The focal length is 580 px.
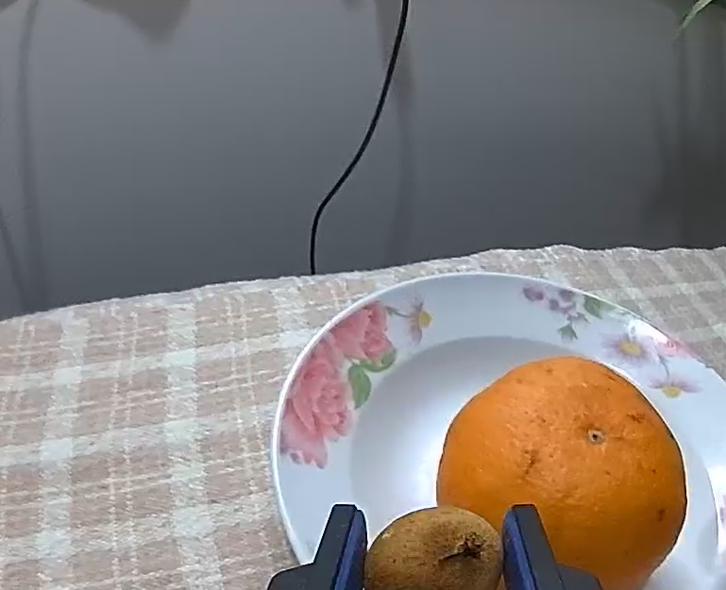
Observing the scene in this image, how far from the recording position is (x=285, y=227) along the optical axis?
1.429ft

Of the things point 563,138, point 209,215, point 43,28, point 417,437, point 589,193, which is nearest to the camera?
point 417,437

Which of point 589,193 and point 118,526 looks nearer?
point 118,526

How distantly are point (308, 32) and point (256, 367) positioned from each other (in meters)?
0.233

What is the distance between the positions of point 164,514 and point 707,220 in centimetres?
61.1

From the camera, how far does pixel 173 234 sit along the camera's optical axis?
409 mm

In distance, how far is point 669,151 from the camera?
48.9cm

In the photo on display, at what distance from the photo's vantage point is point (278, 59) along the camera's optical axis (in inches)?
14.02

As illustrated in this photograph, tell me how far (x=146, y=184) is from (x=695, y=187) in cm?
51.1

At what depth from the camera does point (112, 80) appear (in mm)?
330

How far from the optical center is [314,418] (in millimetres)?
174

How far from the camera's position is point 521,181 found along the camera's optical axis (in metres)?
0.470

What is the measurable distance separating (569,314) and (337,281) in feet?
0.357

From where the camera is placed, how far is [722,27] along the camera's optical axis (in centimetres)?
40.9

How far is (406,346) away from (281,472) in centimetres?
7.8

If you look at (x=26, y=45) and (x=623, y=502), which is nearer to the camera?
(x=623, y=502)

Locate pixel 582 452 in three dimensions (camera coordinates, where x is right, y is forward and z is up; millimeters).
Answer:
(53, 129, -37)

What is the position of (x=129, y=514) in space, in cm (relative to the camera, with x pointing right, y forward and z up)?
(-7.8, 16.8, -6.8)

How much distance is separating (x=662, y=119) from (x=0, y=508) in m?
0.546

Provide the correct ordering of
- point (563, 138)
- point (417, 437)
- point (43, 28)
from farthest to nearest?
1. point (563, 138)
2. point (43, 28)
3. point (417, 437)

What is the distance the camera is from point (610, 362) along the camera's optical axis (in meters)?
0.219

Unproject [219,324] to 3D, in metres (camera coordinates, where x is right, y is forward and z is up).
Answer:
(-0.062, 0.246, -0.012)

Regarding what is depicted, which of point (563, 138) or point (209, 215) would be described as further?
point (563, 138)
